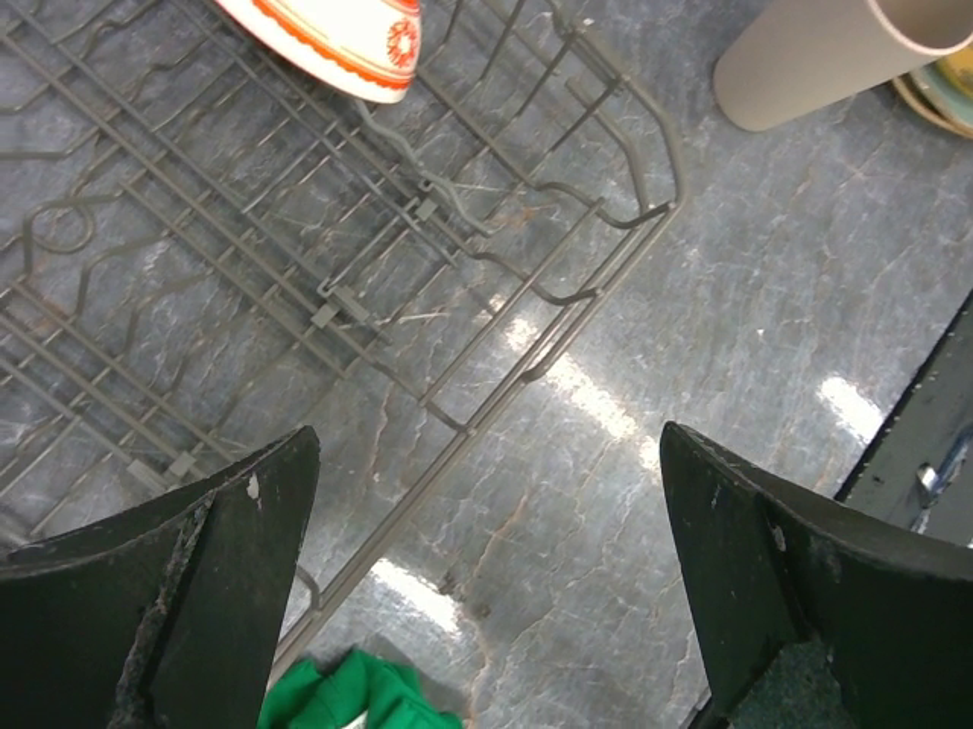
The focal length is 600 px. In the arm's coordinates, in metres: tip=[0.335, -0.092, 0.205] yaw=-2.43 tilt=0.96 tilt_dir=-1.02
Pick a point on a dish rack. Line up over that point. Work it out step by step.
Dish rack: pixel (240, 243)
Where the gripper would land: (413, 419)
Gap right in the image ≈ -0.093 m
Gap up in the image ≈ 0.093 m
Image right, in the arm's axes = (cos(yaw), sin(yaw)) = (cos(-2.43), sin(-2.43)) = (-0.757, -0.653)
Image up, in the arm's axes = (-sin(yaw), cos(yaw)) = (0.653, -0.757)
Move = gap right × image right + gap up × image up = -0.093 × (-0.757, -0.653) + 0.093 × (0.653, -0.757) = (0.131, -0.010) m
New position = tip + move = (0.335, -0.092) + (0.131, -0.010) = (0.466, -0.102) m
Distance to move = √(0.131² + (-0.010)²) = 0.131 m
Lined up already (within 0.02 m)? 0.131 ≥ 0.02, so no
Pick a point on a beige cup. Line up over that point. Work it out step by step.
Beige cup: pixel (809, 53)
Where the gripper would land: (413, 419)
Gap right in the image ≈ 0.206 m
Gap up in the image ≈ 0.200 m
Image right, in the arm's axes = (cos(yaw), sin(yaw)) = (cos(-2.43), sin(-2.43)) = (-0.757, -0.653)
Image up, in the arm's axes = (-sin(yaw), cos(yaw)) = (0.653, -0.757)
Move = gap right × image right + gap up × image up = 0.206 × (-0.757, -0.653) + 0.200 × (0.653, -0.757) = (-0.025, -0.286) m
New position = tip + move = (0.335, -0.092) + (-0.025, -0.286) = (0.310, -0.378) m
Distance to move = √((-0.025)² + (-0.286)²) = 0.287 m
Lined up already (within 0.02 m)? 0.287 ≥ 0.02, so no
